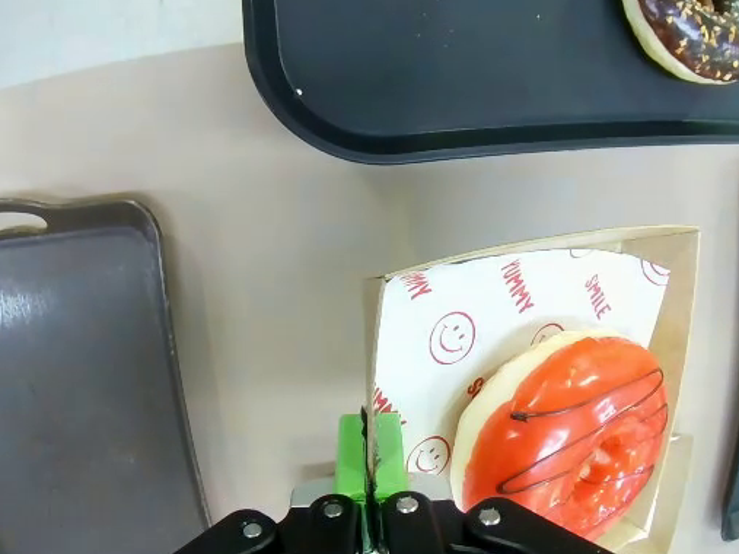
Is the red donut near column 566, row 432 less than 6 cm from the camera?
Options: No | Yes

No

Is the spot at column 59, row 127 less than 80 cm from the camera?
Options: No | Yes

Yes

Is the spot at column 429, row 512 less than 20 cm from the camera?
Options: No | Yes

Yes

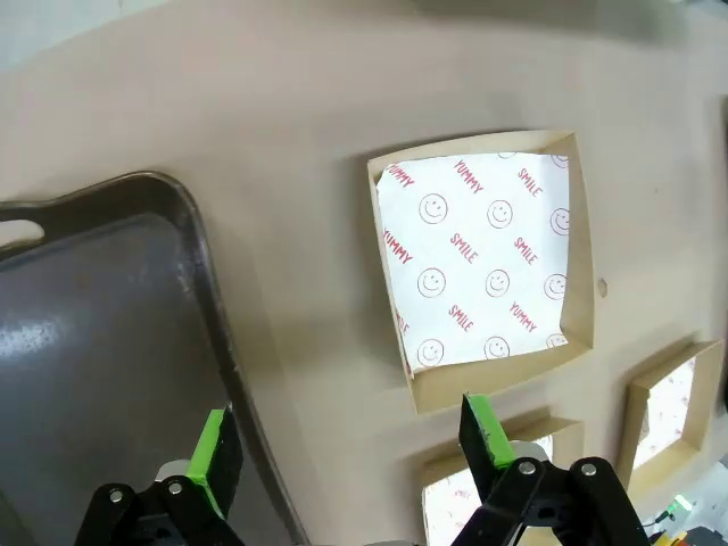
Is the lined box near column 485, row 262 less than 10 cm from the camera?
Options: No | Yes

No

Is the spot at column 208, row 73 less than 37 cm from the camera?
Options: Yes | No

Yes

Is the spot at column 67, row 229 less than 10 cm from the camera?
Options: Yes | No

No

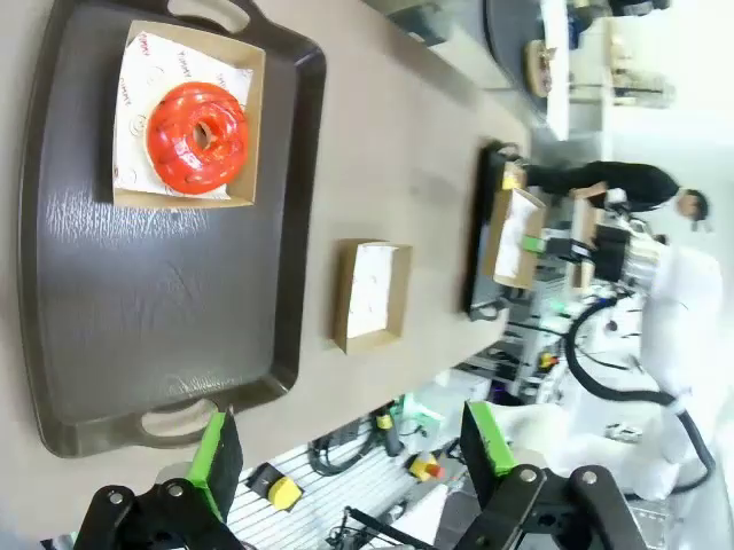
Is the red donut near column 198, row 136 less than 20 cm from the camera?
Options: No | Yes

No

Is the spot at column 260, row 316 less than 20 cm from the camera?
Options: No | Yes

No

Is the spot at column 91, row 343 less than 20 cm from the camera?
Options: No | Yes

No

